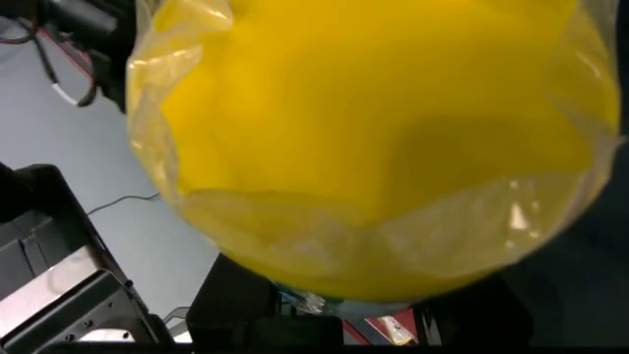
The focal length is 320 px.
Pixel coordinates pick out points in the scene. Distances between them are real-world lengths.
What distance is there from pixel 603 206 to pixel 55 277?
2.170 feet

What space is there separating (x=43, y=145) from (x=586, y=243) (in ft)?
7.53

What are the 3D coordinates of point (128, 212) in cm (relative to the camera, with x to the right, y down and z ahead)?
(-87.7, 16.0, 152.2)

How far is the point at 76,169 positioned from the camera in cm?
168.3

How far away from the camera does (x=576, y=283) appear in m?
0.27

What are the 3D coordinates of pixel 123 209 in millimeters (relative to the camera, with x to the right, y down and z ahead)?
(-905, 147, 1530)

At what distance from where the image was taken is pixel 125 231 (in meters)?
1.47

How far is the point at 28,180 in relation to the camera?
518 mm

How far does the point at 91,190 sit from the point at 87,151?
0.25 metres

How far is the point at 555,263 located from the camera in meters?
0.28

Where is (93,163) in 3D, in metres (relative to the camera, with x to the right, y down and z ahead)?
(-1.158, -0.081, 1.692)

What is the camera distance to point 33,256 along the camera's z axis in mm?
473

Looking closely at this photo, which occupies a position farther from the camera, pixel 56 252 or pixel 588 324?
pixel 56 252

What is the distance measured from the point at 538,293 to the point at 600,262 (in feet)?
0.20

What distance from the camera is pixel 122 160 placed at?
1.69 m

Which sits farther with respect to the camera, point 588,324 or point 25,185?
point 25,185

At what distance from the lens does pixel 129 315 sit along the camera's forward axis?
45.0 cm

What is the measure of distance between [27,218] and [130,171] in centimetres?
125.4

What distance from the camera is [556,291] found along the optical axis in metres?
0.27

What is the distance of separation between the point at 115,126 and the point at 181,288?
1.05 m
